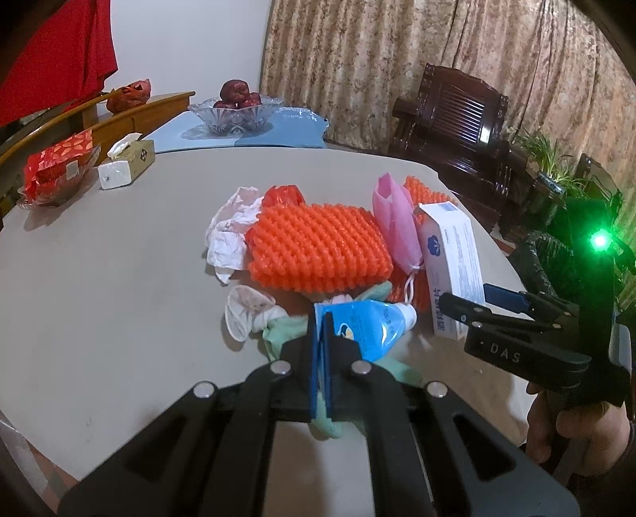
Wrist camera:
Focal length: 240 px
What's the real length of the pink mask, longest dimension?
About 83 mm.
For this image, determine the depth of the pink mask.
About 186 mm.
